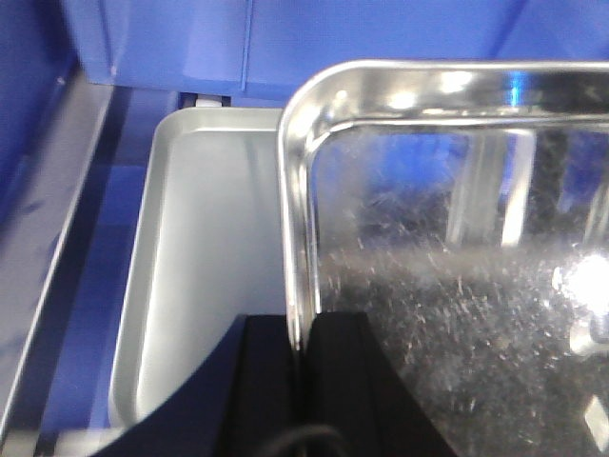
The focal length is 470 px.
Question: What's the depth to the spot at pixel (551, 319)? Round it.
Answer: About 17 cm

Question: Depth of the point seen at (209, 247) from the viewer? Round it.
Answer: About 29 cm

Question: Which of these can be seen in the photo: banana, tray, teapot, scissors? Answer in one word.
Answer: Tray

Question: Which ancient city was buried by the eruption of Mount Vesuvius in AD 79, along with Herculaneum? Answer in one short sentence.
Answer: Pompeii was buried by the eruption along with Herculaneum.

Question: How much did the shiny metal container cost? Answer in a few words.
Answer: Can't tell from the photo.

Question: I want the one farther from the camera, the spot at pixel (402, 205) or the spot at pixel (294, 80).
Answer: The spot at pixel (294, 80)

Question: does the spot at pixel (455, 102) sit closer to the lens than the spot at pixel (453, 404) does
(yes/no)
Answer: No

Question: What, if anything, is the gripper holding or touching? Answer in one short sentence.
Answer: The gripper appears to be gripping the rim or wall of a shiny metal container.

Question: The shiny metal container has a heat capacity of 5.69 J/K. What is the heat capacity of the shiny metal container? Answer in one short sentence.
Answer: The shiny metal container's heat capacity is 5.69 J/K.

